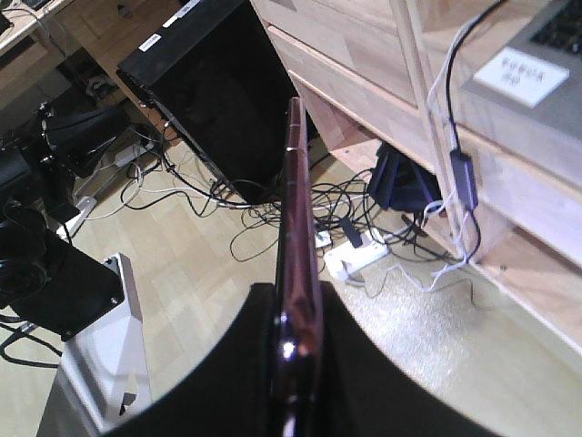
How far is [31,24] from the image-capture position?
1.52 metres

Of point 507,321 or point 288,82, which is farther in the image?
point 288,82

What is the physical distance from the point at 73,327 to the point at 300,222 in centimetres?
50.4

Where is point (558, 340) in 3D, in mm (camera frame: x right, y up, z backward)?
(596, -300, -1009)

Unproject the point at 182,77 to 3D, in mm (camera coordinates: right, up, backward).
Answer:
(-303, 356, -1260)

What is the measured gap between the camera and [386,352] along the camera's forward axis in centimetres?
115.3

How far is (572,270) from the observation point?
966 millimetres

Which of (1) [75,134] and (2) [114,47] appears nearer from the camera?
(1) [75,134]

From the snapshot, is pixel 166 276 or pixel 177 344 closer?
pixel 177 344

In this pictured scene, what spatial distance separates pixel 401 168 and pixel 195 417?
1.14 m

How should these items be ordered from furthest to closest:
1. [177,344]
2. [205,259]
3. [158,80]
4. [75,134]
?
[205,259] > [177,344] > [158,80] > [75,134]

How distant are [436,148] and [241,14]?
77.5cm

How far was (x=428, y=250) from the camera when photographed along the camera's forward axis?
4.115 ft

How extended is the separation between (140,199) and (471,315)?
4.600 ft

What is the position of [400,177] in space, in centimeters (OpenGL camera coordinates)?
(28.4, 7.3, -116.5)

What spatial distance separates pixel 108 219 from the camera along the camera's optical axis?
195.0 centimetres

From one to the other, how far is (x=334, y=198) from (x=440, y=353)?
0.59 metres

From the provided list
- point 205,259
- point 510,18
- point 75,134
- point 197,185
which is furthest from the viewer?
point 197,185

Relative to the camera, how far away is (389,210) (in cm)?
137.6

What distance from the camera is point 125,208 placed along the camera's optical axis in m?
1.95

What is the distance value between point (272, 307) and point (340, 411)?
37 millimetres

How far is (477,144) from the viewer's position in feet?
2.16

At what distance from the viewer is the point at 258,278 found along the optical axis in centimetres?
144.1
